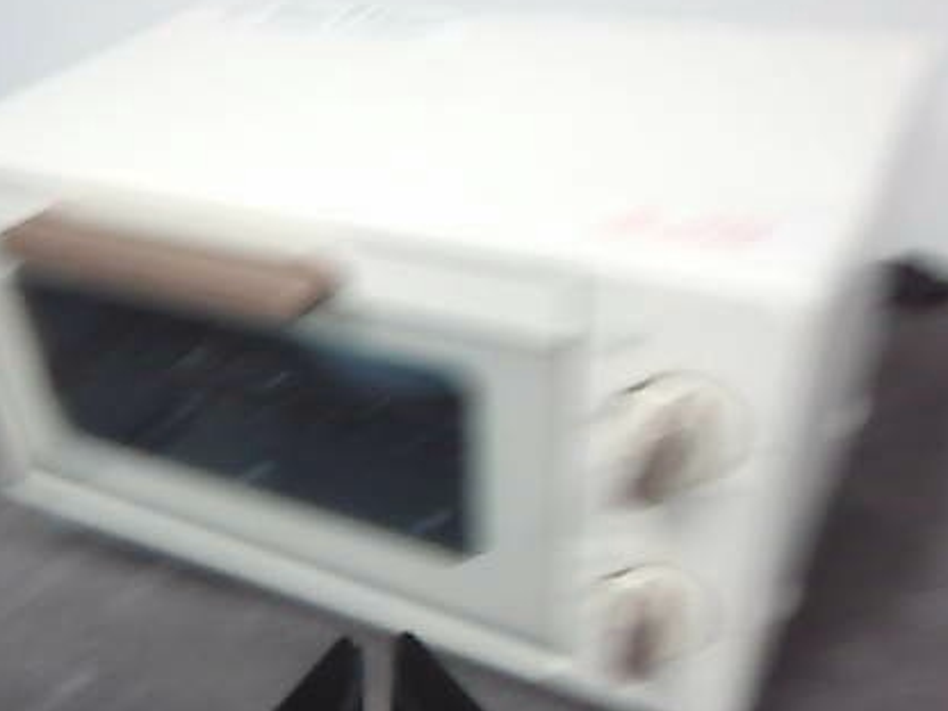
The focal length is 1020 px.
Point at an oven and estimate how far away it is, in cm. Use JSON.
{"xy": [538, 128], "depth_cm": 36.6}
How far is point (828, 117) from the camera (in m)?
0.347
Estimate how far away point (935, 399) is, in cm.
54.8
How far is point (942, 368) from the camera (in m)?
0.570
